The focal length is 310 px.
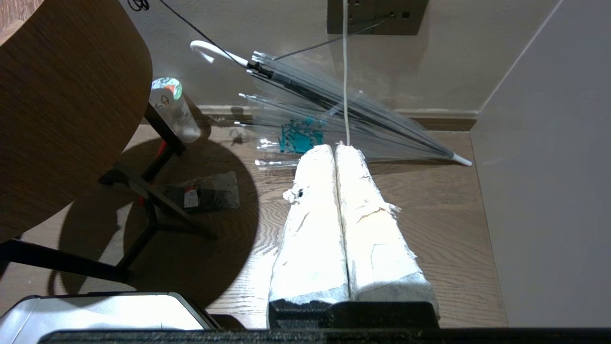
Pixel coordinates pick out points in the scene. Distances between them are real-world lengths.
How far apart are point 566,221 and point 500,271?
23.7 cm

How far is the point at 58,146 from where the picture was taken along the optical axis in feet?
0.96

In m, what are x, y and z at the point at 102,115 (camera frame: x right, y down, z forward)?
(-0.218, -0.061, 0.325)

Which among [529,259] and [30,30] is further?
[529,259]

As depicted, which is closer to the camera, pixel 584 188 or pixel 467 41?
pixel 584 188

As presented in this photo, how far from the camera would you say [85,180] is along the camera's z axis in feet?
1.10

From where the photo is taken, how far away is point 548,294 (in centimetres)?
52.5

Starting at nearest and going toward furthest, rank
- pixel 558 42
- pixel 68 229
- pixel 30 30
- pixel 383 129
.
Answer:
1. pixel 30 30
2. pixel 558 42
3. pixel 383 129
4. pixel 68 229

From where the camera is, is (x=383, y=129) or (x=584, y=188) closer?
(x=584, y=188)

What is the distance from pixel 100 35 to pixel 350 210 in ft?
1.11

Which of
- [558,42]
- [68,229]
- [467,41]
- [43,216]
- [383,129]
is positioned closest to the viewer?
[43,216]

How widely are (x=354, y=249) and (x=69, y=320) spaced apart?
22.26 inches

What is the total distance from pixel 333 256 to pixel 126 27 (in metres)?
0.40

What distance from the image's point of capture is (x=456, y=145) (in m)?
0.82

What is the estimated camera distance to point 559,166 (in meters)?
0.50

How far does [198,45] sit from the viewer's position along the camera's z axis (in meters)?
0.62

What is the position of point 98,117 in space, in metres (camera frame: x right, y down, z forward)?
(-0.220, -0.058, 0.321)

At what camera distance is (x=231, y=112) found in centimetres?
88.2

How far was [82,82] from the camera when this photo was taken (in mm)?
292

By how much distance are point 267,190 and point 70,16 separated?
23.43 inches

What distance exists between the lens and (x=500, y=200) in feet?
2.23

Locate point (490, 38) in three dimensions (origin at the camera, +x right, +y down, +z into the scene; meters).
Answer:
(0.352, -0.255, 0.580)

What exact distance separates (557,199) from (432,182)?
0.963 feet
